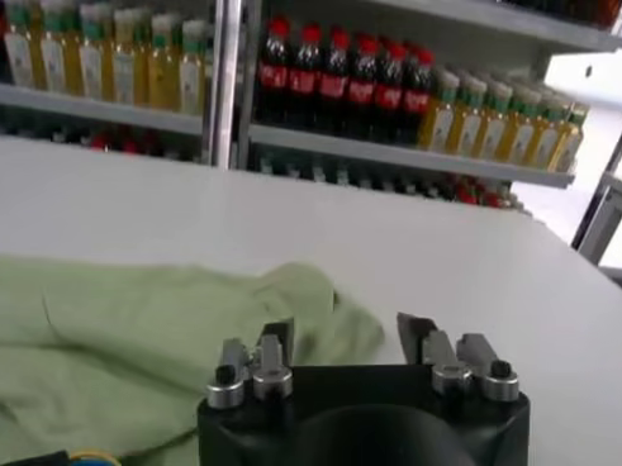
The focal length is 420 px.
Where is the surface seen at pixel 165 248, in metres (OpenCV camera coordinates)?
(-0.119, 0.013, 0.353)

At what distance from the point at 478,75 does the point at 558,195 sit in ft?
2.547

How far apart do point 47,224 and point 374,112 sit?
83.2cm

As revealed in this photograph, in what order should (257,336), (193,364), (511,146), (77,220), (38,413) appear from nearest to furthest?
(38,413), (193,364), (257,336), (77,220), (511,146)

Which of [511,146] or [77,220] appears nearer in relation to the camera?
[77,220]

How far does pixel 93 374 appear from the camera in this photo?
0.233m

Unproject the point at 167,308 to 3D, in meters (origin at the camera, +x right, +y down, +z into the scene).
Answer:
(-0.094, 0.050, 0.284)

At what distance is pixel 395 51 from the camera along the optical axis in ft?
3.272

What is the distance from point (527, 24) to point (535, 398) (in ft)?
3.224

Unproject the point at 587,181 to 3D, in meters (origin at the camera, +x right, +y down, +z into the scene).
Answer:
(1.140, -0.212, 1.652)

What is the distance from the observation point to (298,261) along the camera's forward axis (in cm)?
37.0

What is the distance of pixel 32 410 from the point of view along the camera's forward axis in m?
0.206

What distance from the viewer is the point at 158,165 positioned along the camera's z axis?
20.00 inches

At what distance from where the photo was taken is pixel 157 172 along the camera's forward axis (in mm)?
489

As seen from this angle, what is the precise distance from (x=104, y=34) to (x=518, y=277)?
1.000m

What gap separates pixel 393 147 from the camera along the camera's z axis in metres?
1.043

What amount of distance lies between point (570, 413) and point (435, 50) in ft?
4.104

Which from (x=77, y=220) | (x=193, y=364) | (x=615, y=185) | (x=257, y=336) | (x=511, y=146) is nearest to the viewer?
(x=193, y=364)

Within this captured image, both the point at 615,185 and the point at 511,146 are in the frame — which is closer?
the point at 615,185

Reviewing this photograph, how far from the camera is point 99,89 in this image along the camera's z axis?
3.261 feet

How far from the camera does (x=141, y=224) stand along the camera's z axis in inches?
15.07

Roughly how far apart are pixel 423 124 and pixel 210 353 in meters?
0.948

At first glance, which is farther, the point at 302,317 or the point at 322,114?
the point at 322,114
